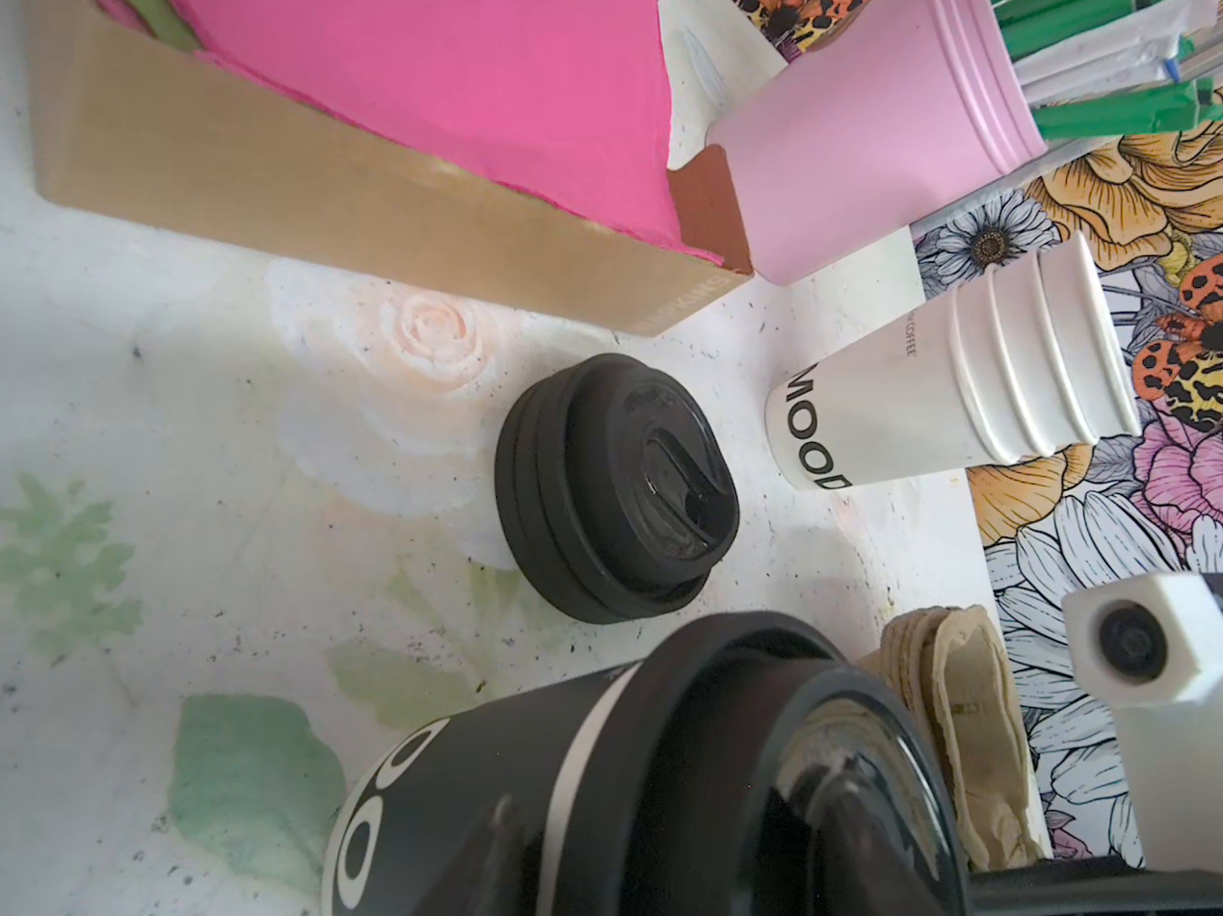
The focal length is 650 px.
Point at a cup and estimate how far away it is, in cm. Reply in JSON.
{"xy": [990, 377], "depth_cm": 27.7}
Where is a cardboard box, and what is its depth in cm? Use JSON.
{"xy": [168, 143], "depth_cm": 13.2}
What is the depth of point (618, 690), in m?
0.093
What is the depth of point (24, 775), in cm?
11.7
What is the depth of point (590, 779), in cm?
8.2
